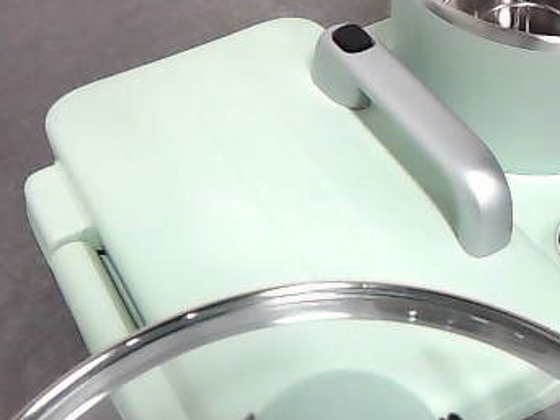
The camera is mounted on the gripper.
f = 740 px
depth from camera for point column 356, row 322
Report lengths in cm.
about 18.4 centimetres
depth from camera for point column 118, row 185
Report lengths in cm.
about 36.4 centimetres
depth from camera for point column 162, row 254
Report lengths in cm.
about 33.4 centimetres
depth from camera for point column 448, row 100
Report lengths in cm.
about 37.5 centimetres
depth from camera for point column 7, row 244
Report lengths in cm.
about 45.8 centimetres
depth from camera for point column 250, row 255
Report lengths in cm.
about 33.0 centimetres
